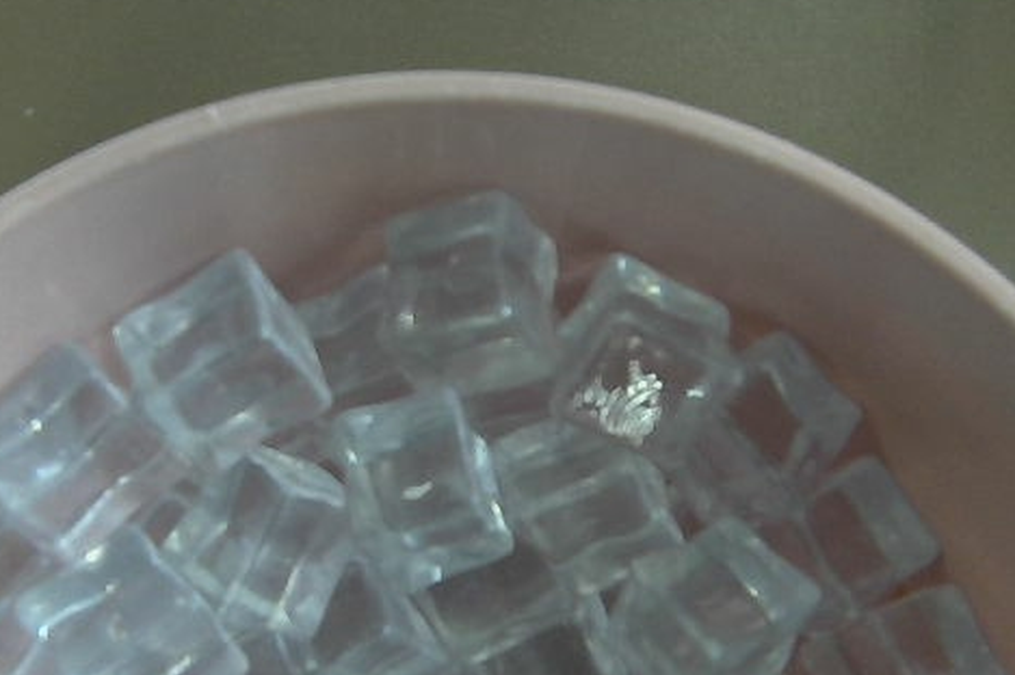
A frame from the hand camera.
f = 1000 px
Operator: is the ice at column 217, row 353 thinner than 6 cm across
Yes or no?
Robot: yes
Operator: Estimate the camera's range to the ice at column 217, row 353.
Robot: 15.0 cm
